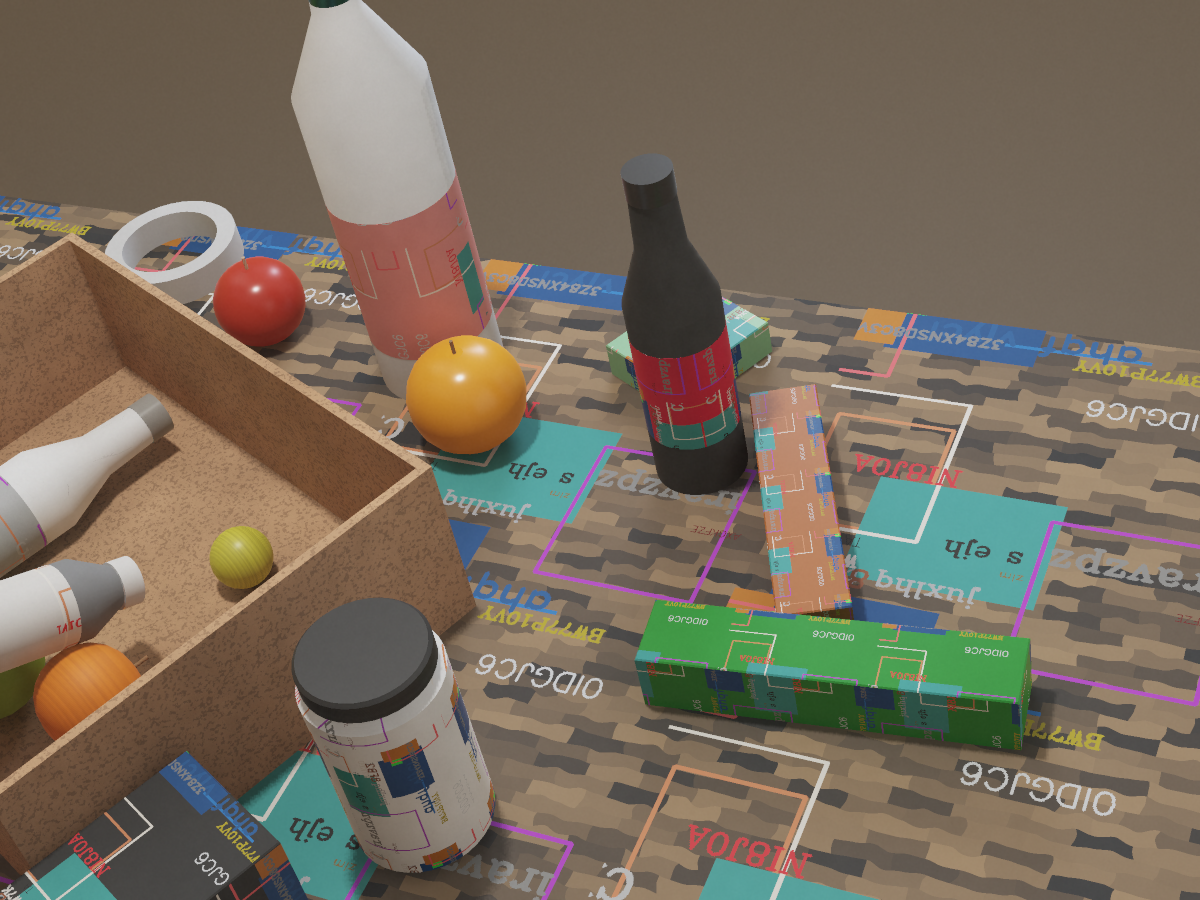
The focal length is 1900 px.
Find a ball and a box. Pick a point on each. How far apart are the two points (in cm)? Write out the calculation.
Ball: pixel (241, 557), depth ≈ 118.5 cm
Box: pixel (799, 504), depth ≈ 113.4 cm
Gap in the image plane ≈ 34.4 cm
Depth gap = 118.5 − 113.4 = 5.1 cm
Distance = √(gap in the image plane² + depth gap²) = √(34.4² + 5.1²) = 34.8 cm
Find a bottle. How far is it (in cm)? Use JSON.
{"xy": [68, 478], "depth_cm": 125.1}
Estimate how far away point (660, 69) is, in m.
3.25
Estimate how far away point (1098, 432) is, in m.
1.19
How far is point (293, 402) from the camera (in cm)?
117.9
